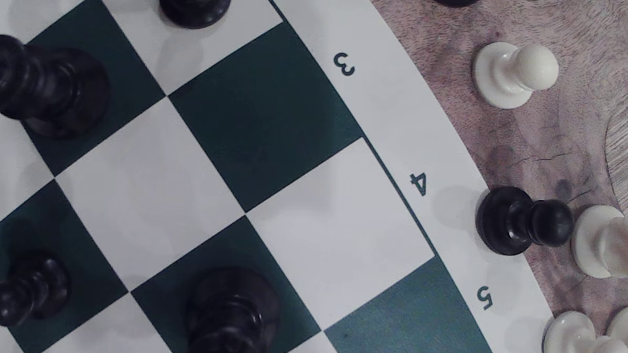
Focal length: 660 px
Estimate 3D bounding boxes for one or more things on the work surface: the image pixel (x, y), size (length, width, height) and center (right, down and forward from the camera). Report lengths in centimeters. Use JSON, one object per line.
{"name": "white chess pawn", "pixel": [506, 75], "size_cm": [1.8, 1.5, 2.9], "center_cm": [5.2, -2.8, 15.8]}

